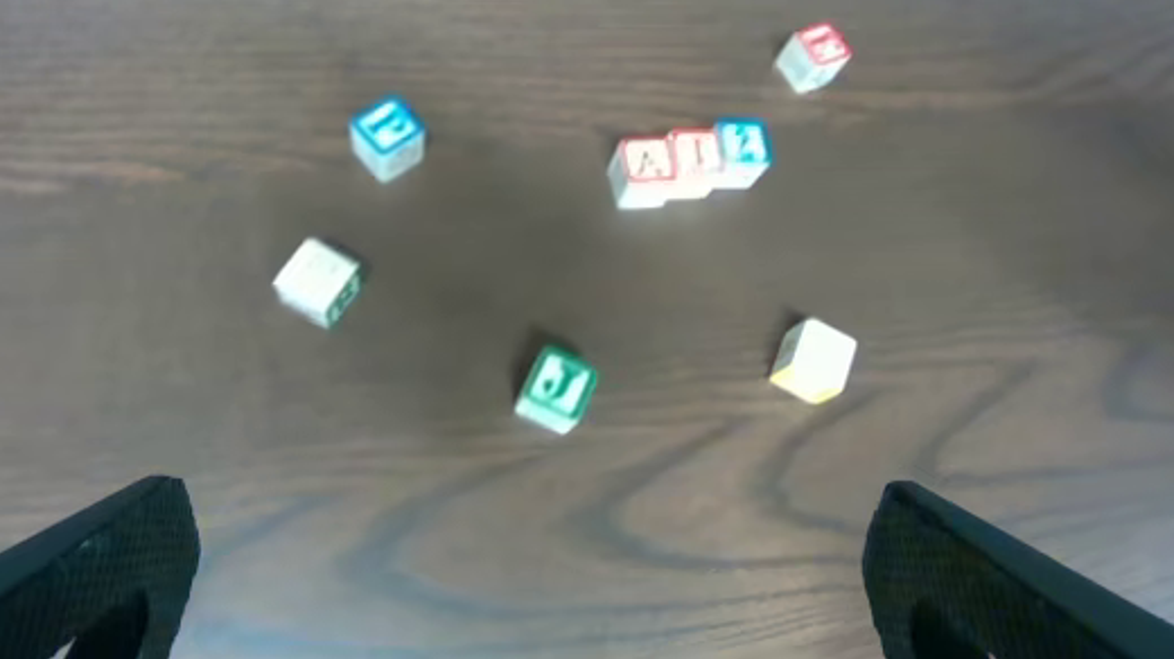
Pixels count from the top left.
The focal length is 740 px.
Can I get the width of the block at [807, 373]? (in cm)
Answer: 3.6
